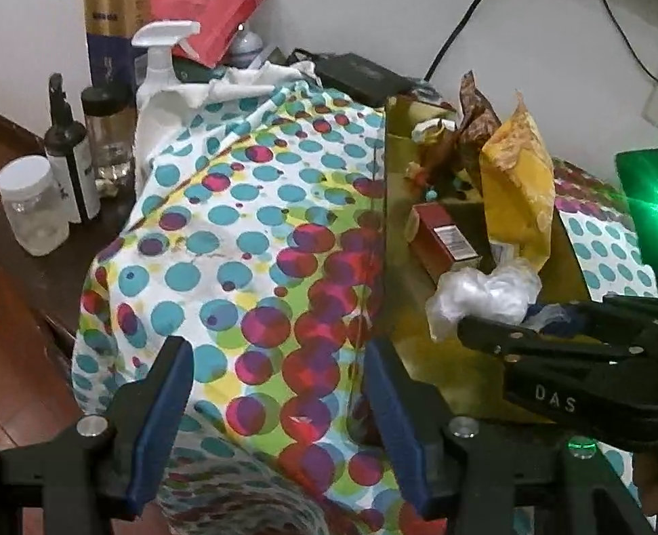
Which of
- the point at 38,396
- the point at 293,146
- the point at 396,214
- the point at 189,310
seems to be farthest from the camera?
the point at 38,396

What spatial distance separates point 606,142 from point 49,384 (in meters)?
1.15

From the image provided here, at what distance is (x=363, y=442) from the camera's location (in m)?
0.21

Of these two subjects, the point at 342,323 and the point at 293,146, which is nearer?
the point at 342,323

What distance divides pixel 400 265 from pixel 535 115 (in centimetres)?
36.8

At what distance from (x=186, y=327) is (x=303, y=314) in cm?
7.6

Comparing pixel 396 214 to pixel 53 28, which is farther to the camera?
pixel 53 28

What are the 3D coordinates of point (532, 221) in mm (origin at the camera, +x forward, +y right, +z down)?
(229, 123, -25)

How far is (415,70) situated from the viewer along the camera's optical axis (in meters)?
0.55

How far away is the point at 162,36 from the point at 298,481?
48.2 centimetres

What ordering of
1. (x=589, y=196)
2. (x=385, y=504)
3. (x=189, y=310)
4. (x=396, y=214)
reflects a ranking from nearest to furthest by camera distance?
(x=385, y=504), (x=189, y=310), (x=396, y=214), (x=589, y=196)

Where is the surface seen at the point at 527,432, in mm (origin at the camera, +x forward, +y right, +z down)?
(190, 106, 88)

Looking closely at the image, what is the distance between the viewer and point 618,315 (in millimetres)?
183

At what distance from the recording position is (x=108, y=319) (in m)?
0.29

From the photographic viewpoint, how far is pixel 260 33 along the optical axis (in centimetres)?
60.2

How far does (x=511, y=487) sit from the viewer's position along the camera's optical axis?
0.06 m

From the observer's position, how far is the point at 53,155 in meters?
0.39

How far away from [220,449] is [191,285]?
115mm

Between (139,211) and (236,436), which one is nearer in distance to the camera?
(236,436)

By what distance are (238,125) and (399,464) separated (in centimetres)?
40.9

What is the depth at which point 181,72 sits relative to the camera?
0.50 meters

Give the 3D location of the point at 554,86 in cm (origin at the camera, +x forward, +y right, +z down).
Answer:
(46.6, 31.4, -23.3)

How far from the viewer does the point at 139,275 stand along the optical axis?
0.26 metres
